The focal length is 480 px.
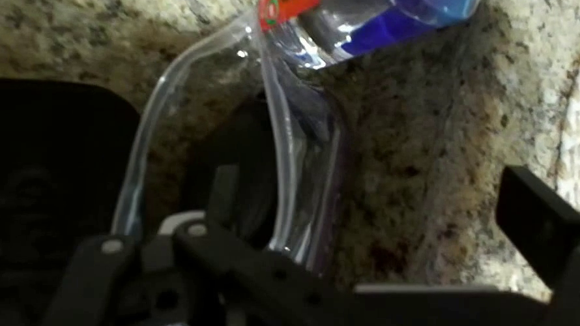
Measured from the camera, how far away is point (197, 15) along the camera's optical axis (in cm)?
28.5

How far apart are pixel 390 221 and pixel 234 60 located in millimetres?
140

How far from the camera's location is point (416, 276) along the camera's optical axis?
25.5cm

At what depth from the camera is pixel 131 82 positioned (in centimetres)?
26.4

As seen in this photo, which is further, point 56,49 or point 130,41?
point 130,41

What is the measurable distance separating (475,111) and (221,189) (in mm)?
172

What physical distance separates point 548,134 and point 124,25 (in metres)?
0.251

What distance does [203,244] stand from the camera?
4.35 inches

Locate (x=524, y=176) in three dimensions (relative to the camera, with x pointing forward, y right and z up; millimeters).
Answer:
(148, 72, -4)

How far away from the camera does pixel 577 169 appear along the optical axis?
0.945 feet

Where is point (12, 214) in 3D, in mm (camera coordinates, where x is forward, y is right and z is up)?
(186, -108, -20)

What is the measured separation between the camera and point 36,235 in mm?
190

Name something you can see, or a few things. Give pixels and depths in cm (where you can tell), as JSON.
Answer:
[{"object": "clear purse", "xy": [285, 175]}, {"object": "black case", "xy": [7, 163], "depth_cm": 18.7}]

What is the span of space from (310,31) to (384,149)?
0.100 m

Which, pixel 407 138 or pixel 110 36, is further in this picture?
pixel 407 138

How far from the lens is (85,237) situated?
0.199 metres

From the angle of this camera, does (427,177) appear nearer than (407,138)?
Yes

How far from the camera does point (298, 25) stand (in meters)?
0.263
